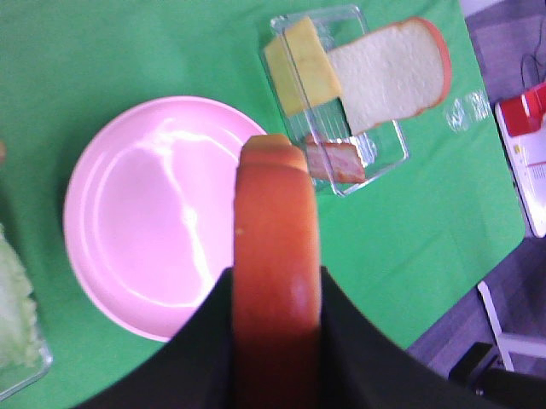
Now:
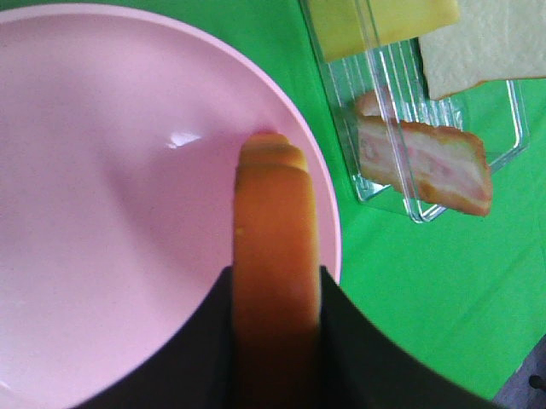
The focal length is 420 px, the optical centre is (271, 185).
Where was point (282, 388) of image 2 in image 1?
moved
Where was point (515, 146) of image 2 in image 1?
[405, 157]
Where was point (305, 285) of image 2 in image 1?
moved
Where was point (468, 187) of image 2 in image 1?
[356, 170]
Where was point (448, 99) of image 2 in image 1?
[365, 135]
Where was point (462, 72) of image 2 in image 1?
[366, 119]
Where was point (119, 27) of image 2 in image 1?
[191, 106]
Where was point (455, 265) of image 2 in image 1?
[382, 238]
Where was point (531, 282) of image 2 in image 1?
[445, 256]
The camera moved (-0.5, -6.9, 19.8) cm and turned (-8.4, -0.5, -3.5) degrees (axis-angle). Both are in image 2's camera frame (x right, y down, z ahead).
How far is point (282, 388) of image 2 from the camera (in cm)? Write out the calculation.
In image 1: it moved, so can't triangulate
Depth by eye ≈ 8.2 cm
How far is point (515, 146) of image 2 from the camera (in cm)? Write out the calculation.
In image 1: (405, 157)
Lens distortion: small
Without the rotation = (405, 157) rotated by (8.4, 0.5, 3.5) degrees = (415, 103)
Shift in x = 415 - 515 = -100 px
Pixels from centre = 415 - 271 = 144 px
Depth = (focal length × move right - pixels from centre × move ahead) / shift = (420 × (-0.5) - 144 × 19.8) / (-100) = (-210 - 2851.2) / (-100) = -3061.2 / (-100) = 30.6 cm
